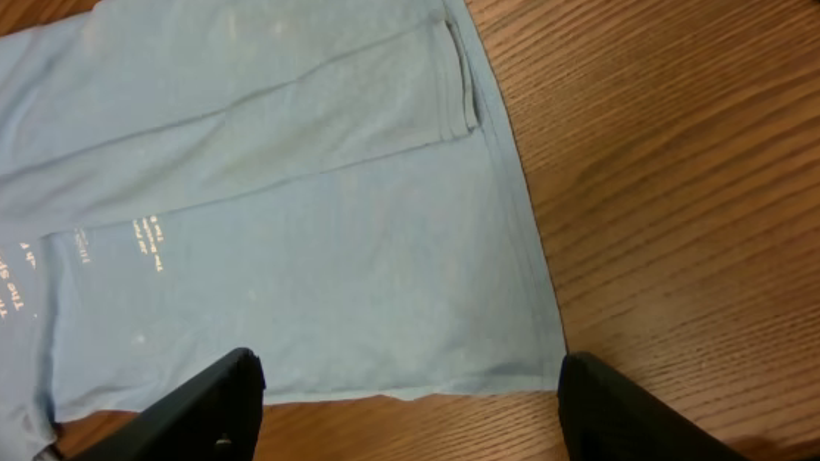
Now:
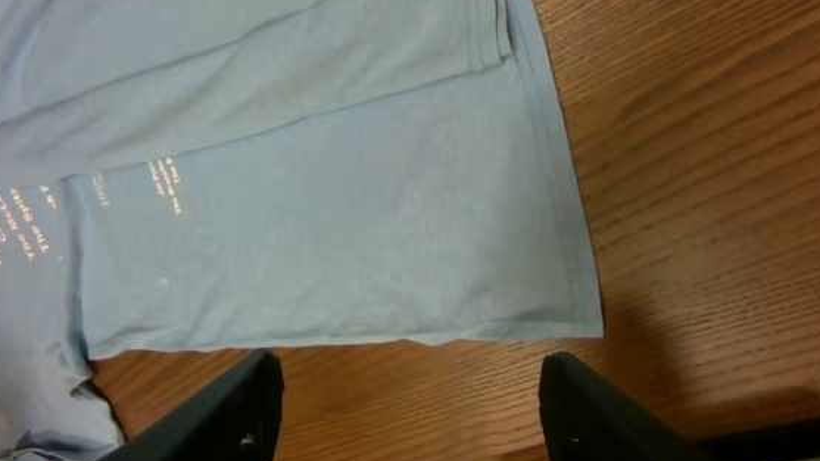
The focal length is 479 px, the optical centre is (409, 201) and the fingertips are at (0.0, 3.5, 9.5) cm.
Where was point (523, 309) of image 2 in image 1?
[494, 363]
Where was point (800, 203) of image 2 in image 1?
[740, 261]
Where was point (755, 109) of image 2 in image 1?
[694, 176]
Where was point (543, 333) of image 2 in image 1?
[515, 387]
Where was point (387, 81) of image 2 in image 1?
[365, 148]
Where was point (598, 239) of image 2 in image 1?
[562, 294]
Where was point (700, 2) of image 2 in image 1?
[640, 83]
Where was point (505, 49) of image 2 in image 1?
[472, 121]
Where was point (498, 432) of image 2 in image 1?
out of view
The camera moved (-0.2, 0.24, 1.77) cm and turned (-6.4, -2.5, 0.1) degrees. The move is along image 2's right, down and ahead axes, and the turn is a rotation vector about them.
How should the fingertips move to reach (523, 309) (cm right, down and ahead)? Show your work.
Match in image 1: (494, 363)
Lens distortion: small
Corrected for the turn = (494, 363) rotated by (6.4, 2.5, -0.1) degrees = (513, 306)
Parallax in x = 513 - 523 = -10 px
Pixels from centre = 513 - 409 = 104 px
Depth = (focal length * move right - pixels from centre * move ahead) / parallax = (479 * (-0.2) - 104 * 1.77) / (-10) = (-95.8 - 184.08) / (-10) = -279.88 / (-10) = 28.0 cm
Right of the camera = (x - centre x) * depth / focal length = (523 - 409) * 28.0 / 479 = 6.7 cm
Down from the camera = (y - centre y) * depth / focal length = (309 - 201) * 28.0 / 479 = 6.3 cm
Offset = (right, down, depth) - fingertips = (6.7, 6.3, 28.0) - (0.0, 3.5, 9.5) = (6.7, 2.8, 18.5) cm
Between the fingers? no
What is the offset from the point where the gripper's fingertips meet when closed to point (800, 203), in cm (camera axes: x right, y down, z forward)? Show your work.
Match in image 1: (740, 261)
Lens distortion: small
Corrected for the turn = (740, 261) rotated by (6.4, 2.5, -0.1) degrees = (769, 208)
Parallax in x = 769 - 800 = -31 px
Pixels from centre = 769 - 409 = 360 px
Depth = (focal length * move right - pixels from centre * move ahead) / parallax = (479 * (-0.2) - 360 * 1.77) / (-31) = (-95.8 - 637.2) / (-31) = -733 / (-31) = 23.6 cm
Right of the camera ≈ 19.5 cm
Down from the camera ≈ 0.1 cm
Offset = (right, down, depth) - fingertips = (19.5, 0.1, 23.6) - (0.0, 3.5, 9.5) = (19.5, -3.4, 14.1) cm
Between the fingers? no
